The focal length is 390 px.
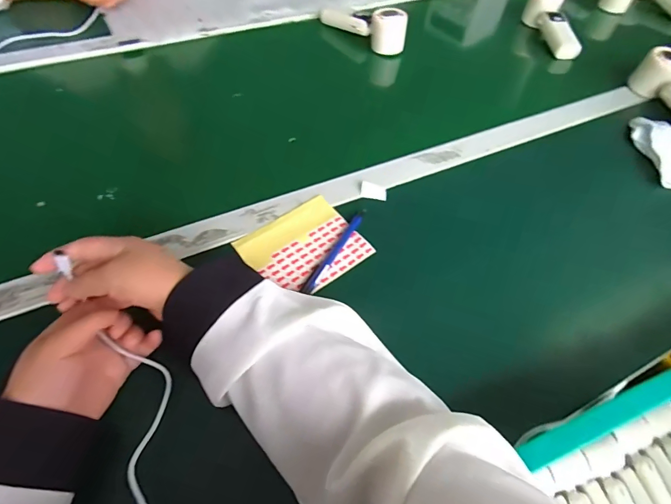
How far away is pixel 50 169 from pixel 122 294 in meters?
1.02

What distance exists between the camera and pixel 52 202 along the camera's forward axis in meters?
1.13

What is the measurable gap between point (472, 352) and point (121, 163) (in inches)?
51.59

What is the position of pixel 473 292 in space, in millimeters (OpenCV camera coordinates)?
(160, 47, 449)

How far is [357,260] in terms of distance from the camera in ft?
1.36

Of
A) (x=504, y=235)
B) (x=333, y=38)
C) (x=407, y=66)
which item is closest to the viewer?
(x=504, y=235)

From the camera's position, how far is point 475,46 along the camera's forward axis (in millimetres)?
1052

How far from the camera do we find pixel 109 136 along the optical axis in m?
1.24

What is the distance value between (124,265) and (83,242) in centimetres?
5.1

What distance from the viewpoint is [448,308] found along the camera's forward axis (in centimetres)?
45.3

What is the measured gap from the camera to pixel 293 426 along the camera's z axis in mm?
275

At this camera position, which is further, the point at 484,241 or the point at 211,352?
the point at 484,241

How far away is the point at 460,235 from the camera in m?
0.46

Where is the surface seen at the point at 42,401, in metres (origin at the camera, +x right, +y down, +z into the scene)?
(-0.204, 0.104, 0.269)

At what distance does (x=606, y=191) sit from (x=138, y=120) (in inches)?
51.82

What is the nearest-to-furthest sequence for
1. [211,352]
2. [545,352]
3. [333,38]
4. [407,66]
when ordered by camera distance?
[211,352]
[545,352]
[333,38]
[407,66]

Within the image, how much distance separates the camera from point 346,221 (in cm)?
44.6

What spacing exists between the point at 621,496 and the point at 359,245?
1.627ft

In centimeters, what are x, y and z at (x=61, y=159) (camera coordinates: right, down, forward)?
(-78.6, -26.5, 110.8)

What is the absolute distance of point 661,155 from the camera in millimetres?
513

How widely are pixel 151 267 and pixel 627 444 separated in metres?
0.65

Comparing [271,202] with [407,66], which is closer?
[271,202]

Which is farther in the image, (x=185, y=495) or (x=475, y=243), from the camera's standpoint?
(x=475, y=243)
